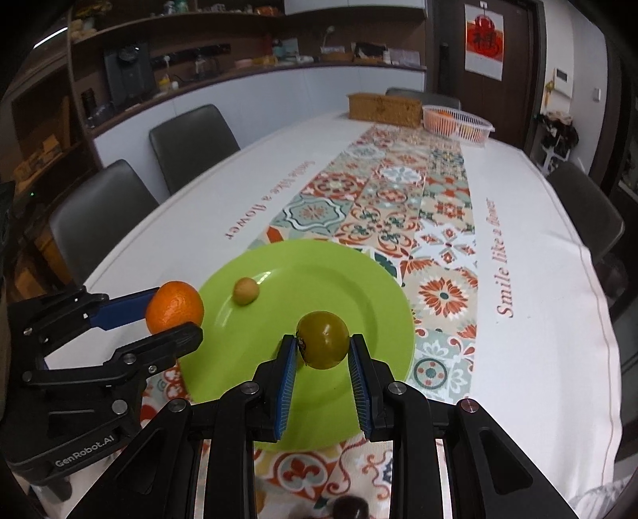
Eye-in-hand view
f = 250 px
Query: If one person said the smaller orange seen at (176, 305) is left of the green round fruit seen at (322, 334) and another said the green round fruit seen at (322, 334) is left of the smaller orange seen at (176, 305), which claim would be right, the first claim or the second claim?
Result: The first claim
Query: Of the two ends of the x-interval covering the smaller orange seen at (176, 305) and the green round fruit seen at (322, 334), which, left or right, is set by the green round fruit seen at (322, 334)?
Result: Right
